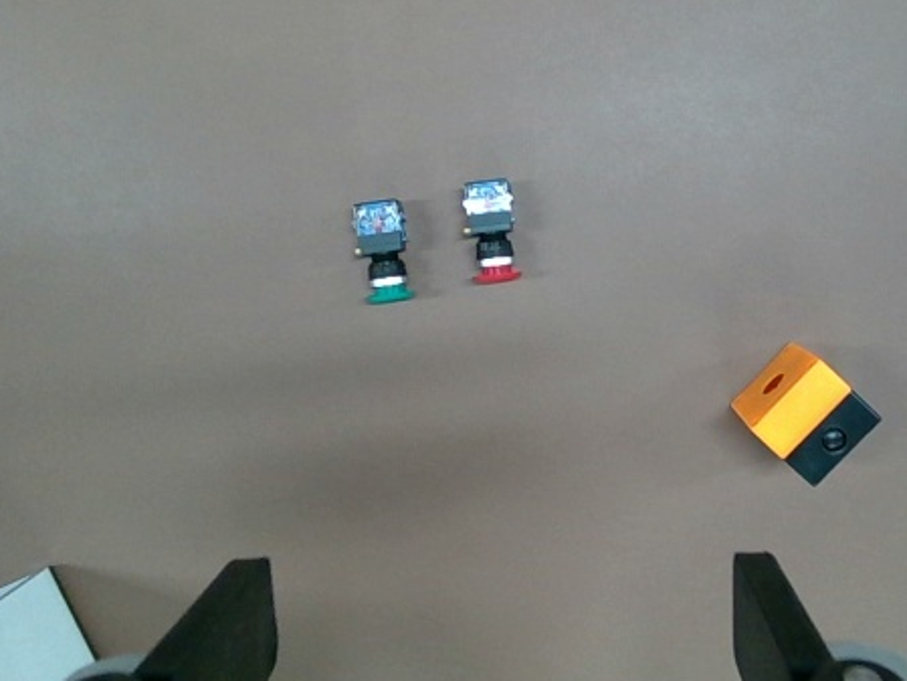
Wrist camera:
The sideways and vertical offset from the gripper's axis to the red button at (493, 229) is 3.3 centimetres left and 5.1 centimetres up.
The distance between the camera and the red button at (493, 229) comes out to 60.0 centimetres.
